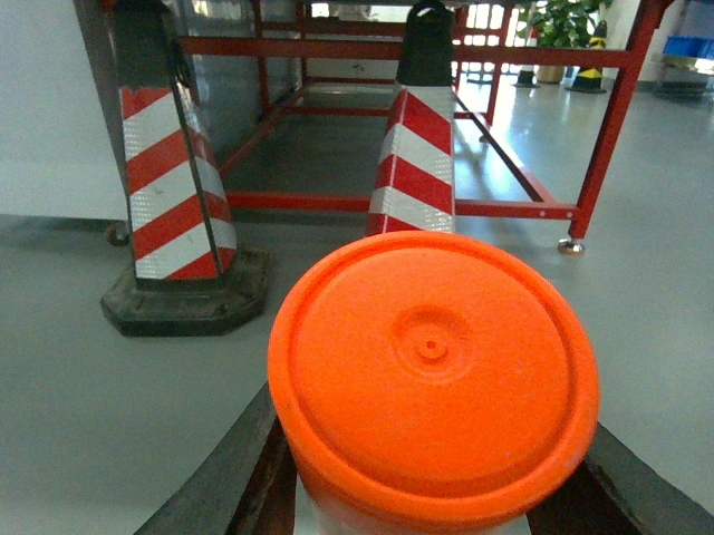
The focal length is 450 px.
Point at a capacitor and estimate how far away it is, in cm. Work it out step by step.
Pixel: (434, 369)
Endpoints: (268, 382), (598, 382)
Span in the image = 598 - 268 = 330 px
True span ≈ 4.7 cm
Distance from the camera = focal length * true span / span in the image = 450 * 4.7 / 330 = 6.4 cm
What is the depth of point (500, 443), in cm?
6.1
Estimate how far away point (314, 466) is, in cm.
6.1
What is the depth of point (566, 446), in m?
0.061
